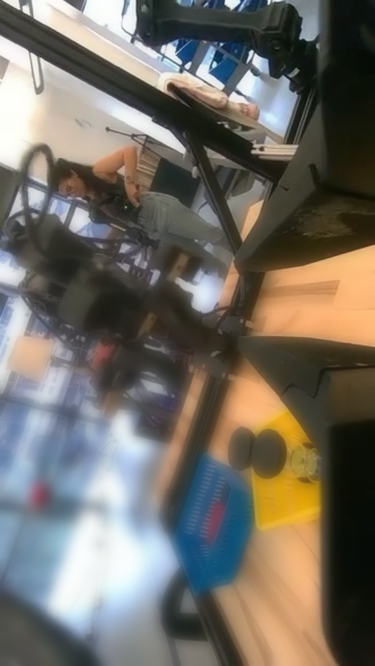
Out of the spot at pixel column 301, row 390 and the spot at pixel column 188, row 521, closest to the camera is the spot at pixel column 301, row 390.
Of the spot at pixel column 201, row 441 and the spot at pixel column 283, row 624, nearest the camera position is the spot at pixel column 283, row 624.
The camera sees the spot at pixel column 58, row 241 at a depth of 34.2 centimeters.
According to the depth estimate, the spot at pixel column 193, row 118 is 59.5 centimeters from the camera.
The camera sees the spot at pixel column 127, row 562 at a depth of 307.2 centimeters.
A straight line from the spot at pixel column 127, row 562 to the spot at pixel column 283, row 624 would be 332.7 centimeters long.
